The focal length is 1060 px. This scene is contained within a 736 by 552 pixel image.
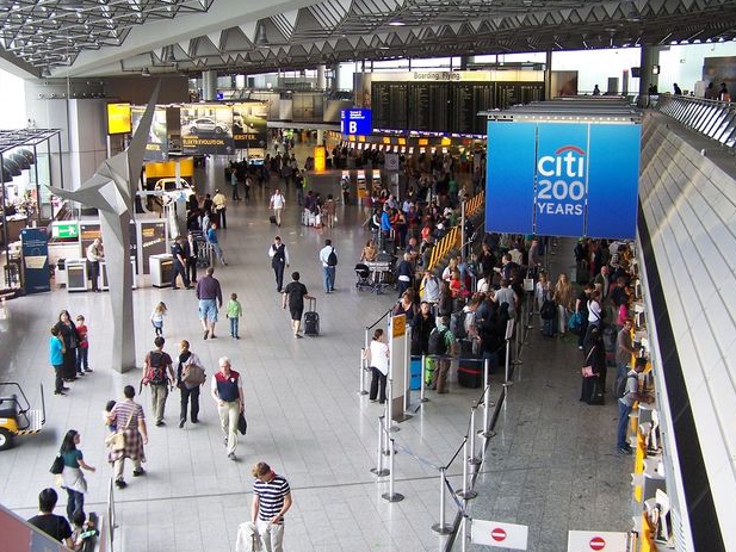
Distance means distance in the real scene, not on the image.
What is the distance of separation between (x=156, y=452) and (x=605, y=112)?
785 cm

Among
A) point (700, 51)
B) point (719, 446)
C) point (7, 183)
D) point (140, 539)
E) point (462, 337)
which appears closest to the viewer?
point (719, 446)

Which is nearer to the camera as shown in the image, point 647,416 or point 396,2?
point 647,416

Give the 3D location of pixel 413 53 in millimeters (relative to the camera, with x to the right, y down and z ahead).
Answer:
(2362, -11634, 55464)

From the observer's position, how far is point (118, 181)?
17.4 metres

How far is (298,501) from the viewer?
11691 mm

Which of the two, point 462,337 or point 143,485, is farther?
point 462,337

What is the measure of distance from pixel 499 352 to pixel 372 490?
19.0 ft

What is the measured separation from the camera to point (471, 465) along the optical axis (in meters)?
12.7

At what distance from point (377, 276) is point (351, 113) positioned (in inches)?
1095

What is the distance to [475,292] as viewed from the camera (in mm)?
19969

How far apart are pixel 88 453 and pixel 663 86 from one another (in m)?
53.7

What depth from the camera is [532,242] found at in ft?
88.3

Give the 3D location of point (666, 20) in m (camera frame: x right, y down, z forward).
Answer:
(9.71, -8.32, 34.78)

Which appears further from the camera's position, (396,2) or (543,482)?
(396,2)

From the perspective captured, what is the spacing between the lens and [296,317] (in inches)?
768

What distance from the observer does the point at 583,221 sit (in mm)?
14855

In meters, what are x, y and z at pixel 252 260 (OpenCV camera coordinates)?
(-3.15, -0.42, 28.82)

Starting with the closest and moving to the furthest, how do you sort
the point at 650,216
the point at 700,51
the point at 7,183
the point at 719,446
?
the point at 719,446 < the point at 650,216 < the point at 7,183 < the point at 700,51

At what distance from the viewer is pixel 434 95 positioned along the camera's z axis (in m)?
54.6

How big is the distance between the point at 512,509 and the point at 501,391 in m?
4.91

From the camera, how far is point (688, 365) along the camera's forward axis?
6.85 metres

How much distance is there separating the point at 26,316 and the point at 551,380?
1095 cm
